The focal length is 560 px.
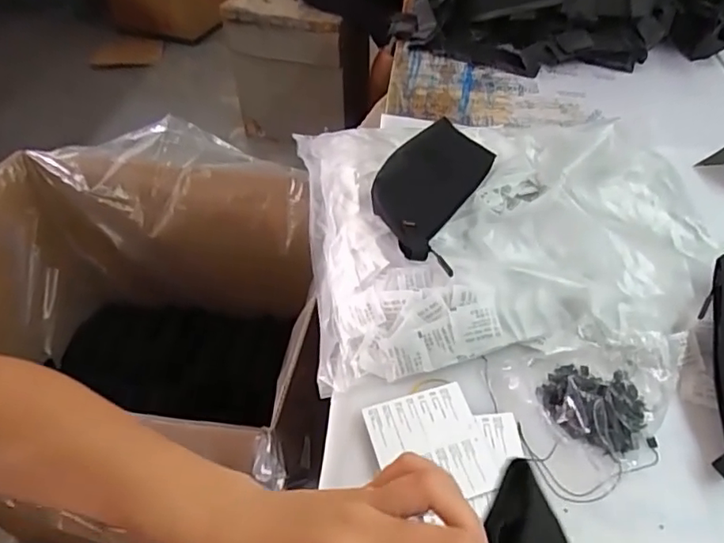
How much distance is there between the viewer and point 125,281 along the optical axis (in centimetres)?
124.4

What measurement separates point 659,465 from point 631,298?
15.5cm

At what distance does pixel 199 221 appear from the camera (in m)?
1.08

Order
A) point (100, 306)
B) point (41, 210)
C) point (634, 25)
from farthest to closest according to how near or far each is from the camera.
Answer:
1. point (100, 306)
2. point (41, 210)
3. point (634, 25)

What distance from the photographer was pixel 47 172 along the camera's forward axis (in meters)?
1.10

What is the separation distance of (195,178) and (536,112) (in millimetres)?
600

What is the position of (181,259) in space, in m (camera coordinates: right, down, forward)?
(-0.363, -0.025, 1.164)

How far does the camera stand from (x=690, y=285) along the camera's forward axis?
53.2 cm

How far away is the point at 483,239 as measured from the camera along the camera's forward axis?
0.55 m

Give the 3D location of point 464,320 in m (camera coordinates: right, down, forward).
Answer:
(0.094, 0.044, 0.503)

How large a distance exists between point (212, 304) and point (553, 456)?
3.082 feet

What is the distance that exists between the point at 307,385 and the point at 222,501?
1.356 ft

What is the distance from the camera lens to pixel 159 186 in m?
1.00

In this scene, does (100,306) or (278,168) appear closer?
(278,168)

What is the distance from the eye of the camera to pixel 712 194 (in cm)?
73.6

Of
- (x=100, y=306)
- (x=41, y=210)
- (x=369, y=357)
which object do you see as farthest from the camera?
(x=100, y=306)

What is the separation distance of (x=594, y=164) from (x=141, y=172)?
0.75 meters

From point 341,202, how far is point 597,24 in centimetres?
68.9

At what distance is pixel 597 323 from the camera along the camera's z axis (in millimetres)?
517

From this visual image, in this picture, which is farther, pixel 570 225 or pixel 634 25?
pixel 634 25

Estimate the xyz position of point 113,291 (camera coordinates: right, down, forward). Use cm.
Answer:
(-53.9, 4.4, 126.6)

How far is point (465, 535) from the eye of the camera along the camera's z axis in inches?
8.84
